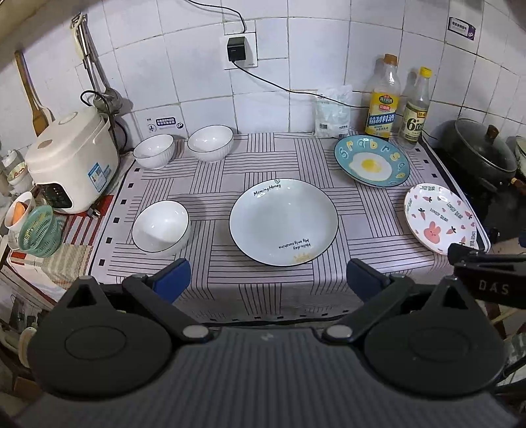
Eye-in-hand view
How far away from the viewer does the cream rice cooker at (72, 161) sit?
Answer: roughly 41.8 centimeters
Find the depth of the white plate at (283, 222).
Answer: roughly 47.2 centimeters
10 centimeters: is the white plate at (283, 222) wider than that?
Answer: yes
